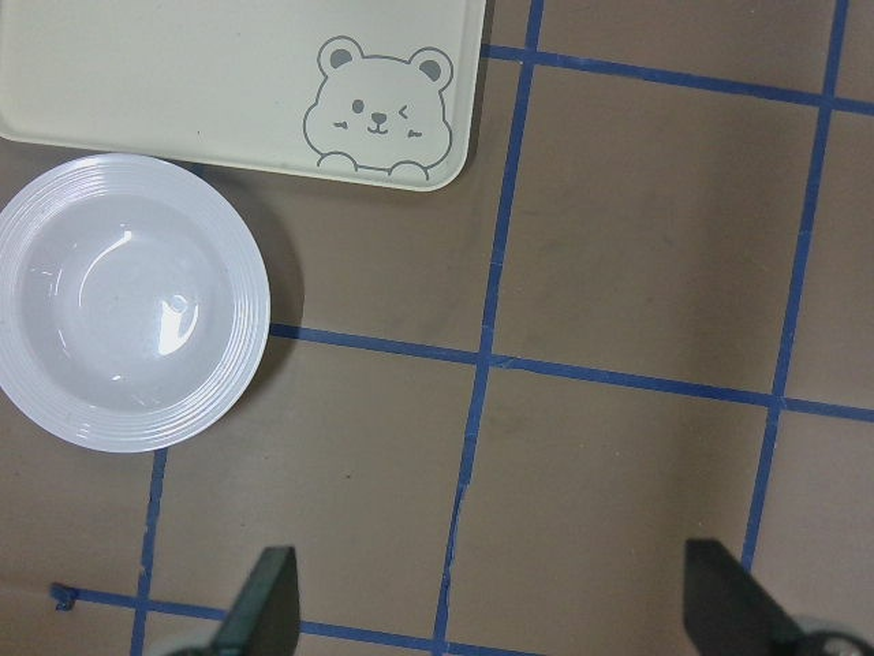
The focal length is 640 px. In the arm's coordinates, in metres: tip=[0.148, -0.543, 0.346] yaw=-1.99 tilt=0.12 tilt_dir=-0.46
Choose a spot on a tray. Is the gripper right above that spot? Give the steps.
Tray: pixel (337, 89)
Spot straight below the gripper: (455, 402)
Error right in the image ≈ -0.087 m
Error up in the image ≈ 0.246 m
Image right, in the arm's axes = (cos(yaw), sin(yaw)) = (cos(-1.99), sin(-1.99)) = (-0.407, -0.913)
Image up, in the arm's axes = (-sin(yaw), cos(yaw)) = (0.913, -0.407)
Move = error right × image right + error up × image up = -0.087 × (-0.407, -0.913) + 0.246 × (0.913, -0.407) = (0.260, -0.021) m
Goal = tip + move = (0.148, -0.543) + (0.260, -0.021) = (0.408, -0.564) m
Distance to move = √(0.260² + (-0.021)²) = 0.261 m
Lined up (within 0.02 m)? 0.261 ≥ 0.02, so no
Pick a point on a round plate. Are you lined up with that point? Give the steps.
Round plate: pixel (134, 294)
Spot straight below the gripper: (455, 402)
Error right in the image ≈ -0.251 m
Error up in the image ≈ 0.091 m
Image right, in the arm's axes = (cos(yaw), sin(yaw)) = (cos(-1.99), sin(-1.99)) = (-0.407, -0.913)
Image up, in the arm's axes = (-sin(yaw), cos(yaw)) = (0.913, -0.407)
Move = error right × image right + error up × image up = -0.251 × (-0.407, -0.913) + 0.091 × (0.913, -0.407) = (0.185, 0.192) m
Goal = tip + move = (0.148, -0.543) + (0.185, 0.192) = (0.333, -0.351) m
Distance to move = √(0.185² + 0.192²) = 0.267 m
Lined up (within 0.02 m)? 0.267 ≥ 0.02, so no
